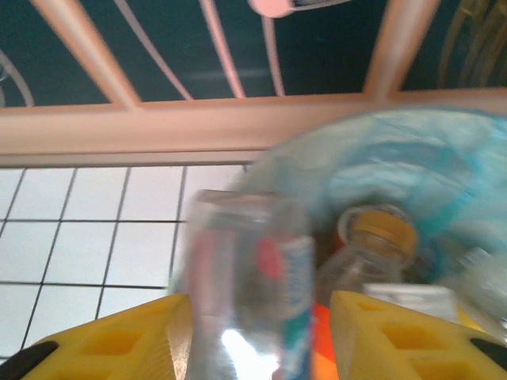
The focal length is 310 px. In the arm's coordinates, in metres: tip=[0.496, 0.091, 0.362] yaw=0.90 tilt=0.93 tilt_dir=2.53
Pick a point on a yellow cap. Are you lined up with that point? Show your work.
Yellow cap: pixel (377, 222)
Spot straight below the gripper: (282, 341)
Error right in the picture ~ 0.072 m
Error up in the picture ~ 0.066 m
Picture right, in the arm's axes = (cos(yaw), sin(yaw)) = (cos(0.90), sin(0.90)) = (0.622, 0.783)
Picture up, in the arm's axes = (-sin(yaw), cos(yaw)) = (-0.783, 0.622)
Move = error right * picture right + error up * picture up = 0.072 * (0.622, 0.783) + 0.066 * (-0.783, 0.622) = (-0.007, 0.097) m
New position = tip + move = (0.496, 0.091) + (-0.007, 0.097) = (0.489, 0.188) m
Length of the move = sqrt((-0.007)**2 + 0.097**2) = 0.097 m
Lined up (within 0.02 m)? 0.097 >= 0.02, so no
